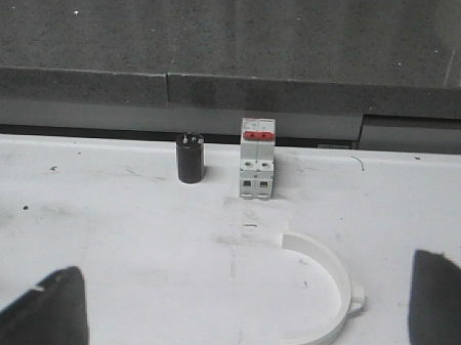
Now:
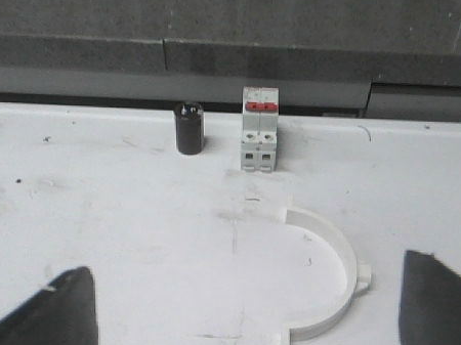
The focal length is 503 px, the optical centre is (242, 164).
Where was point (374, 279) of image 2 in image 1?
[367, 301]
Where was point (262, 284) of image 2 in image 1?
[260, 305]
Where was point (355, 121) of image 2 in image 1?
[349, 152]
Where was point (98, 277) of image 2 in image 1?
[101, 299]
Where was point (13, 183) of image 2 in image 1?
[21, 210]
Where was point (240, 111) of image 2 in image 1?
[238, 141]
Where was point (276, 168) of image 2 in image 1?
[272, 196]
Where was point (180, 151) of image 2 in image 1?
[181, 179]
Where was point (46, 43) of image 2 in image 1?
[56, 77]
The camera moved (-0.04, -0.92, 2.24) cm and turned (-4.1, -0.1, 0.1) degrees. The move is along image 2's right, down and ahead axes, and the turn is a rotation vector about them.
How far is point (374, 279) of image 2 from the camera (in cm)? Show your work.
Same point in image 1: (367, 301)
Lens distortion: small
With the camera's turn undone = (367, 301) rotated by (4.1, 0.1, -0.1) degrees = (366, 263)
Disparity in y = 263 − 279 = -16 px
Pixels from centre = 263 − 164 = 99 px
Depth = (focal length × move down − pixels from centre × move ahead) ÷ disparity = (503 × (-0.92) − 99 × 2.24) ÷ (-16) = (-462.76 − 221.76) ÷ (-16) = -684.52 ÷ (-16) = 42.8 cm
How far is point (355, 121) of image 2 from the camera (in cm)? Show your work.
Same point in image 1: (349, 152)
Lens distortion: small
With the camera's turn undone = (349, 152) rotated by (4.1, 0.1, -0.1) degrees = (350, 116)
Disparity in x = 350 − 355 = -5 px, too small to triangulate
Depth by eye ≈ 58.1 cm
